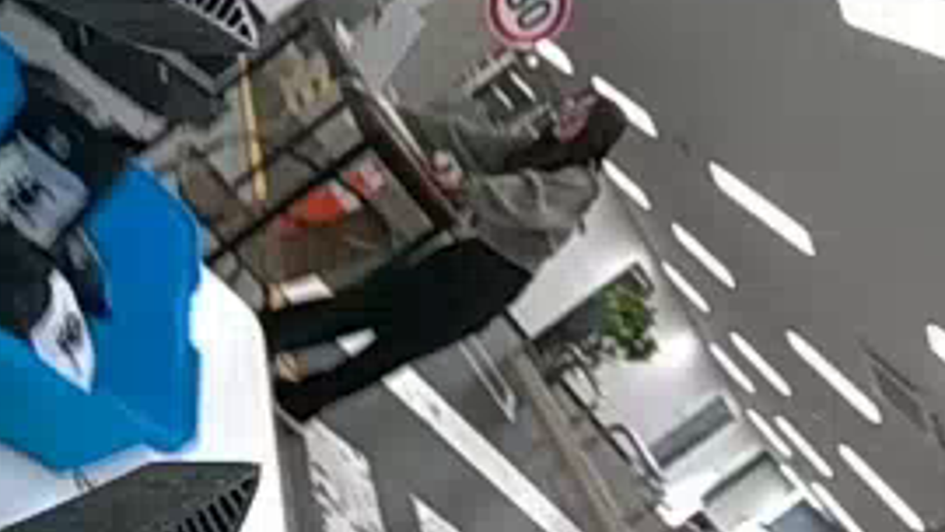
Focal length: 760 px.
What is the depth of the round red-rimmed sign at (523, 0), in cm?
400.8
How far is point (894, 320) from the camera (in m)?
4.660
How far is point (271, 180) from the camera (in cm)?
291.5
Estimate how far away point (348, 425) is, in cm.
321.3
